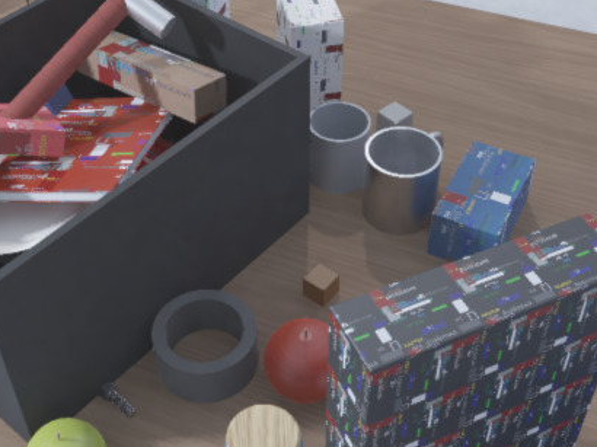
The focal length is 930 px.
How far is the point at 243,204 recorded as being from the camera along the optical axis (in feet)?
3.118

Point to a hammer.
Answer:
[76, 50]

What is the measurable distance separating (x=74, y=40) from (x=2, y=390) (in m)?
0.348

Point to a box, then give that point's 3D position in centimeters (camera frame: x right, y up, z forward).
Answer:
(471, 379), at (11.3, -10.2, 62.1)

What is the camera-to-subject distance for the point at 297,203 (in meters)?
1.042

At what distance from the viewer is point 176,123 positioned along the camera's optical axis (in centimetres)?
113.6

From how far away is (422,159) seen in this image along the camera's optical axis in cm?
106.1

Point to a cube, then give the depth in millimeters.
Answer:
(321, 284), 963 millimeters

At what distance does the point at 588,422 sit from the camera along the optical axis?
882 millimetres

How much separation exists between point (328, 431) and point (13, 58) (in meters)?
0.562

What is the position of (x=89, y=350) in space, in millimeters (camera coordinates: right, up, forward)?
(-192, -116, 853)

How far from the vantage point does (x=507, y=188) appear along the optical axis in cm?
101.2

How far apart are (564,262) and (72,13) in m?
0.654

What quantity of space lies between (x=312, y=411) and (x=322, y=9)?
1.565 ft

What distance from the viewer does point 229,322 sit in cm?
93.9

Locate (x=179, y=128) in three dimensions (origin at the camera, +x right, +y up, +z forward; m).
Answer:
(-0.147, 0.117, 1.139)

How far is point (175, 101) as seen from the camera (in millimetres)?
960
